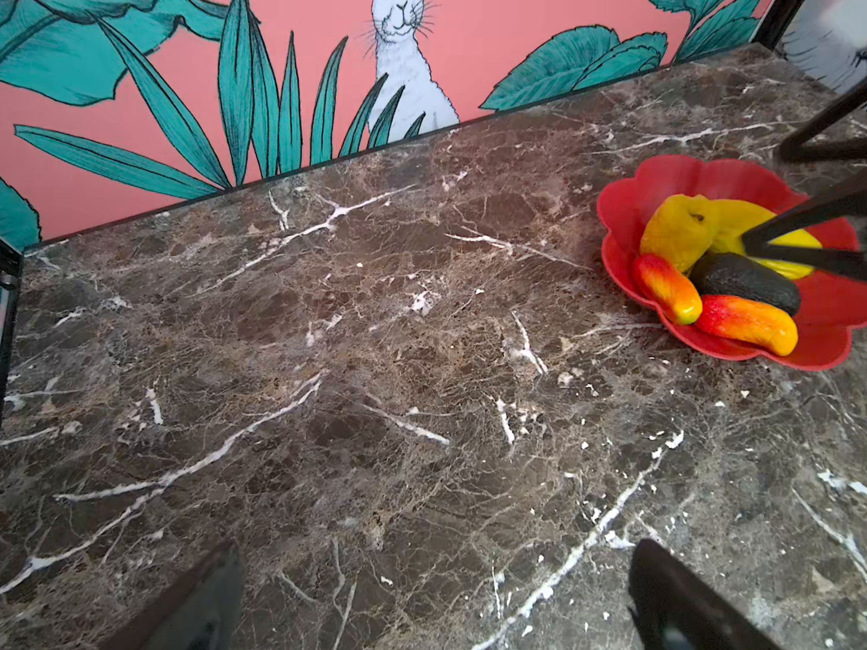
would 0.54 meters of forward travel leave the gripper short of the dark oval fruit no
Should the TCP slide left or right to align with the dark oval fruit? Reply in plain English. Right.
